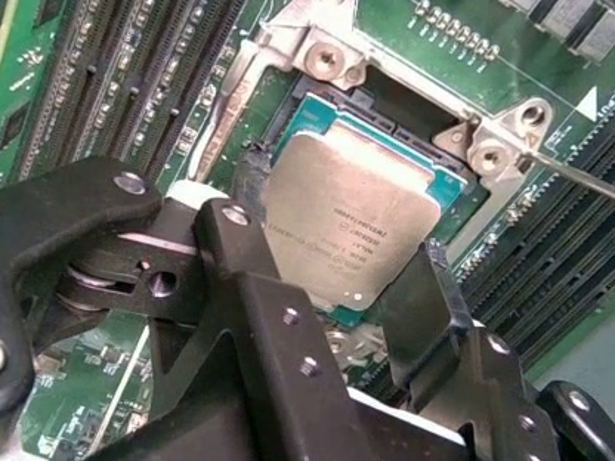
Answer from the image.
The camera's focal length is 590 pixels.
> ok so the surface at 269,240 and the surface at 189,192, which one is further away from the camera in this shot
The surface at 269,240 sits farther back.
> how far between the surface at 404,135 and the surface at 269,240
4.2 cm
> camera to the surface at 404,135 distance pls
The surface at 404,135 sits about 14.2 cm away.
> From where this photo was taken, how far away is the surface at 544,293?
16.8 cm from the camera.
